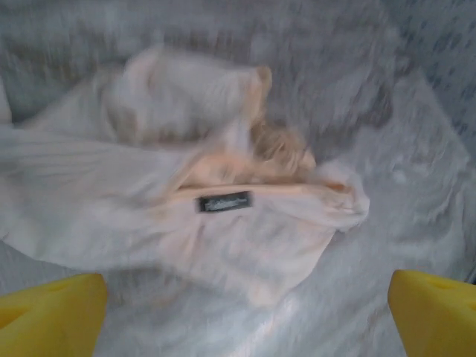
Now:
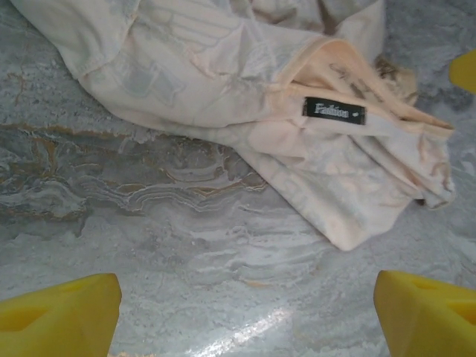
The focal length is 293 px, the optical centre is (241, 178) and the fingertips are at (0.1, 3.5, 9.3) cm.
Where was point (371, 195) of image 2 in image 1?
[285, 251]
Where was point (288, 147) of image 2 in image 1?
[190, 248]
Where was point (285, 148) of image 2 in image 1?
[188, 249]
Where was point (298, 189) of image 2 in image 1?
[214, 273]
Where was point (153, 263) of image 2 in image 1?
out of view
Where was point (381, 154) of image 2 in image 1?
[282, 218]
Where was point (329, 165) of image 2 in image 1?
[236, 248]
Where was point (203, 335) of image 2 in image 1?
out of view
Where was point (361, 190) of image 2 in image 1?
[272, 253]
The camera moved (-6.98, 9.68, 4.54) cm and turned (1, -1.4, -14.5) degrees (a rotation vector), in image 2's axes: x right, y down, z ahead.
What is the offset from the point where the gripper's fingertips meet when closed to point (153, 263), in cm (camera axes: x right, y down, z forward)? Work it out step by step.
Match in image 1: out of view, so can't triangulate
Estimated depth ~ 19.1 cm
Right of the camera = (x - centre x) * depth / focal length = (153 - 241) * 19.1 / 293 = -5.7 cm
Down from the camera = (y - centre y) * depth / focal length = (263 - 178) * 19.1 / 293 = 5.5 cm
Offset = (right, down, depth) - fingertips = (-5.7, 5.5, 19.1) - (0.1, 3.5, 9.3) = (-5.8, 2.0, 9.8) cm
Between the fingers? no
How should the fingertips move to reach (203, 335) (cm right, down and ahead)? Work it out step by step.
Match in image 1: out of view, so can't triangulate
Estimated depth ~ 19.8 cm
Right of the camera = (x - centre x) * depth / focal length = (203 - 241) * 19.8 / 293 = -2.6 cm
Down from the camera = (y - centre y) * depth / focal length = (335 - 178) * 19.8 / 293 = 10.6 cm
Offset = (right, down, depth) - fingertips = (-2.6, 10.6, 19.8) - (0.1, 3.5, 9.3) = (-2.7, 7.1, 10.5) cm
Between the fingers? no
